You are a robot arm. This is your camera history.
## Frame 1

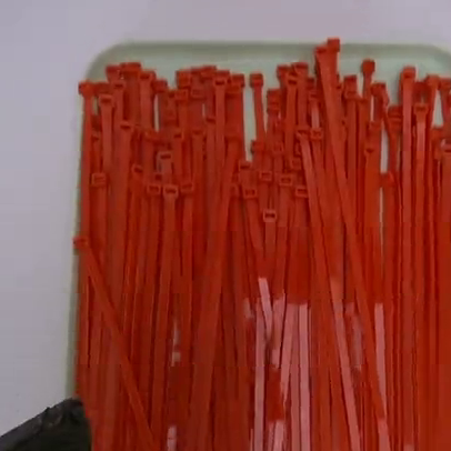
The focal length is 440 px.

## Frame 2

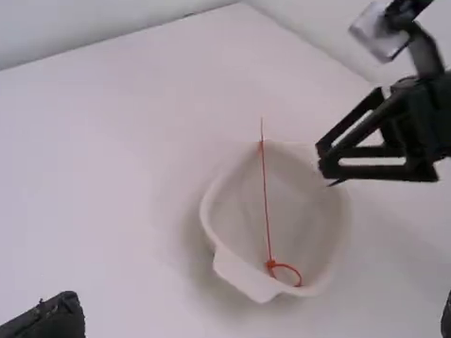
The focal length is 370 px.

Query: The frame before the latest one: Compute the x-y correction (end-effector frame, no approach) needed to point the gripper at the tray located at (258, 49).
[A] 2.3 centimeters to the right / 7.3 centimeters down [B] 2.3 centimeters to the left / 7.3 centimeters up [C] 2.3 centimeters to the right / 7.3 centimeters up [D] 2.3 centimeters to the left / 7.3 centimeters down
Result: [B]
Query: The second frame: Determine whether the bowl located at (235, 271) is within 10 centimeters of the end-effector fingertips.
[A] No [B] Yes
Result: [A]
